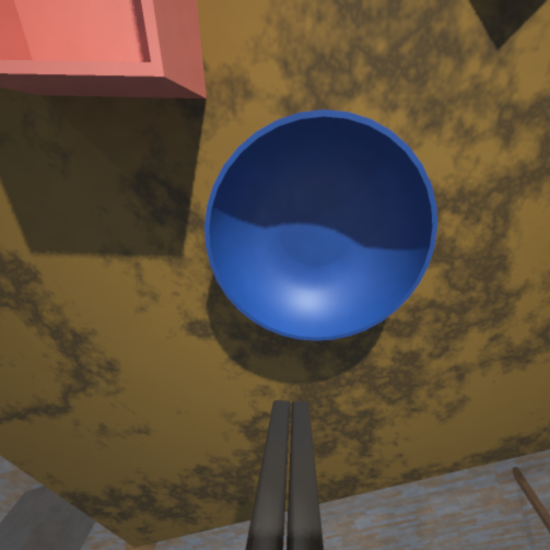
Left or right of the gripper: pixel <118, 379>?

Left.

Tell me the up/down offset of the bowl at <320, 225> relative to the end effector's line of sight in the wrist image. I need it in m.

0.048m up.

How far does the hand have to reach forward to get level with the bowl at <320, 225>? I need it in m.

0.134m.

